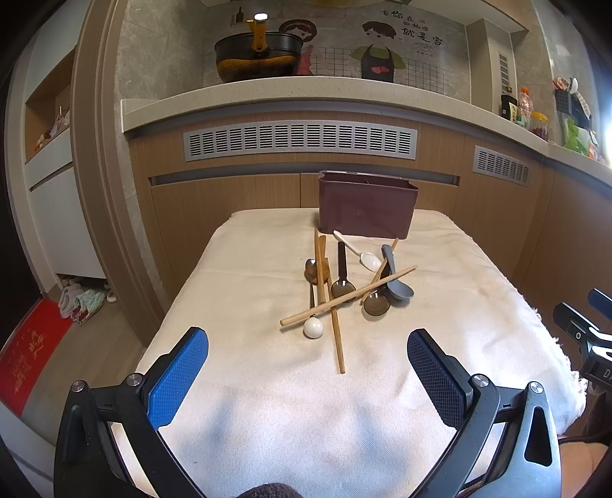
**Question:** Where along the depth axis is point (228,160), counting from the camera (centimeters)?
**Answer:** approximately 53 cm

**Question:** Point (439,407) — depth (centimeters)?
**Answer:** approximately 7 cm

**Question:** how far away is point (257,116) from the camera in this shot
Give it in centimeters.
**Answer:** approximately 47 cm

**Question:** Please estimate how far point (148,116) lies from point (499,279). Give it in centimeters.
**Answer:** approximately 85 cm

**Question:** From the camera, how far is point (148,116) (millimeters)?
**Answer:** approximately 425 mm

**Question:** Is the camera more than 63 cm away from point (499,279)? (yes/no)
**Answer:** no

